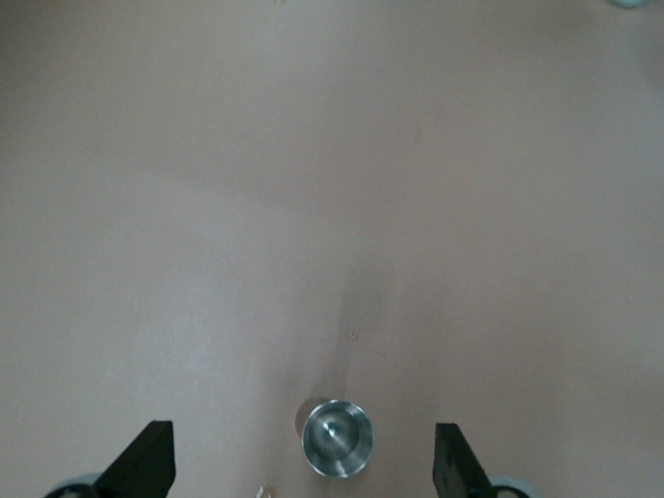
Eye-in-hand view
The distance between the lens and the spot at pixel column 292, row 112 is 0.475 metres.
Judging by eye, the spot at pixel column 104, row 318 is 0.389 metres from the camera.
Of the two, the spot at pixel column 519, row 34 and the spot at pixel column 324, row 188, the one nearest the camera is the spot at pixel column 324, row 188.
Measured from the camera, the spot at pixel column 205, row 443 is 0.372 metres away.
In the real scene, the spot at pixel column 104, row 318 and the spot at pixel column 519, row 34 are separated by 0.571 metres, point to point.
The segment joining the spot at pixel column 205, row 443 and the spot at pixel column 324, row 188 has a length of 0.264 metres.
